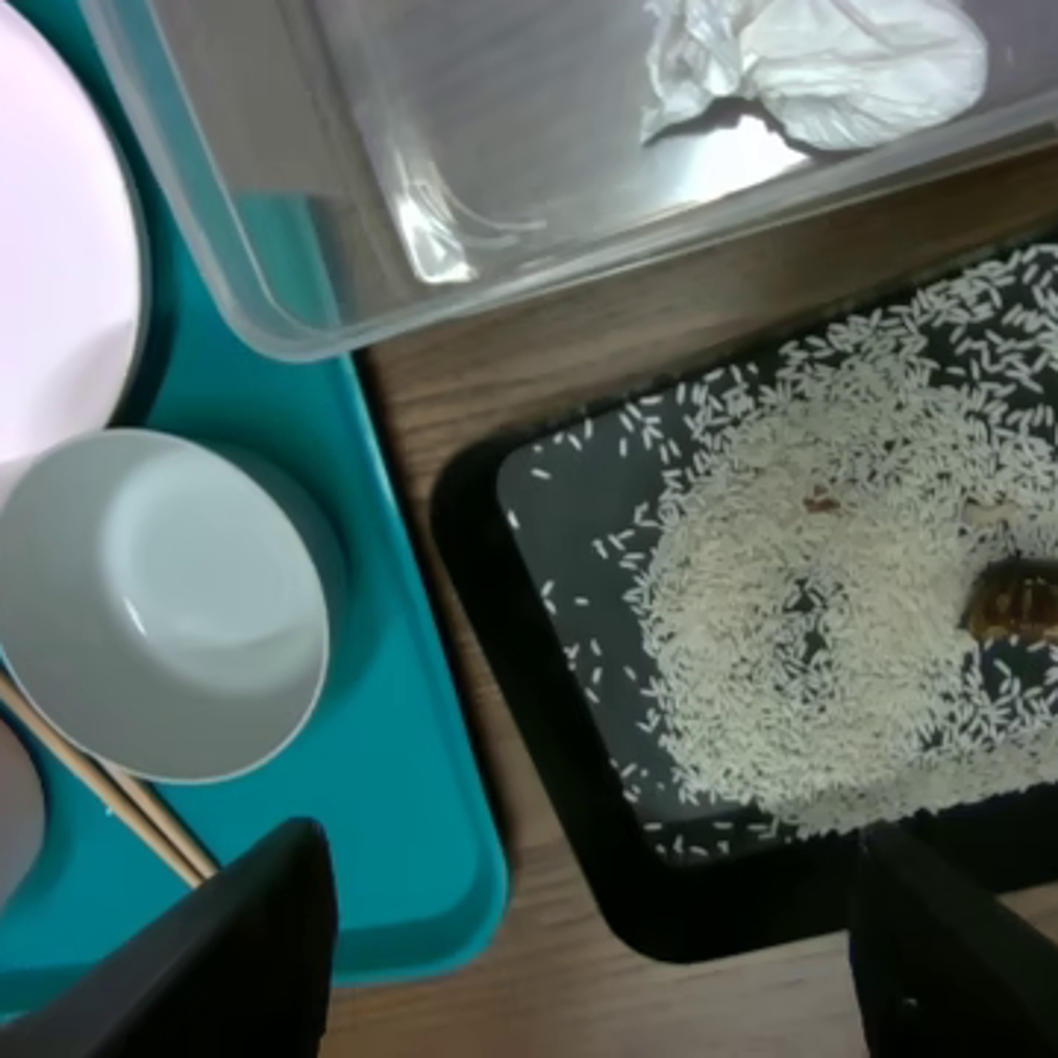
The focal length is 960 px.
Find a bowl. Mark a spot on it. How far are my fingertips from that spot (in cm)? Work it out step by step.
Where the fingertips would meet: pixel (586, 875), depth ≈ 9.5 cm
Bowl: pixel (163, 577), depth ≈ 34.9 cm
Ahead = object depth − fingertip depth = 34.9 − 9.5 = 25.4 cm
Right of the fingertips ≈ -15.6 cm
Down from the fingertips ≈ -1.6 cm
Distance = √(ahead² + right² + down²) = √(25.4² + (-15.6)² + (-1.6)²) = 29.9 cm
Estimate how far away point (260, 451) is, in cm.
33.4
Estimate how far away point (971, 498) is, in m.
0.296
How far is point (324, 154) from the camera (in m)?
0.273
